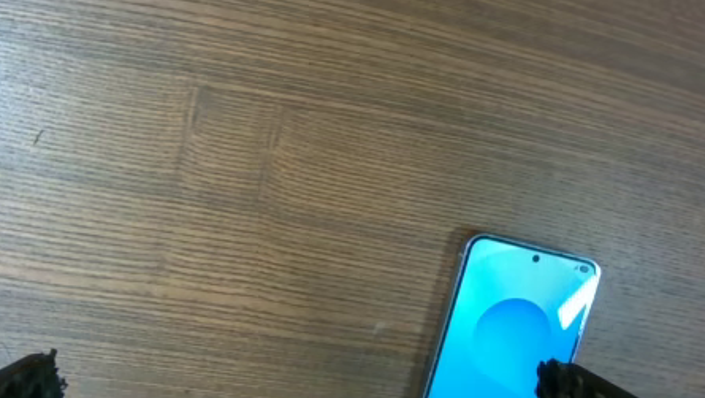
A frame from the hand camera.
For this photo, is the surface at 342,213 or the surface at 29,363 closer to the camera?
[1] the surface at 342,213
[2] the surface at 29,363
[2] the surface at 29,363
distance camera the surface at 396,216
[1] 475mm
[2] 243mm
[2] 243mm
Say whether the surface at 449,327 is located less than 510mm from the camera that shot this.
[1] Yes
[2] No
[1] Yes
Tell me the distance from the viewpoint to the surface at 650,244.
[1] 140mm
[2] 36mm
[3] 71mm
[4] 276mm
[4] 276mm
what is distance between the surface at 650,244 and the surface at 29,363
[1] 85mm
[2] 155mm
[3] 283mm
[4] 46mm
[3] 283mm
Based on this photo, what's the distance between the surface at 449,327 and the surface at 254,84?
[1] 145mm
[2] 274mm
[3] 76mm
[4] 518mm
[1] 145mm
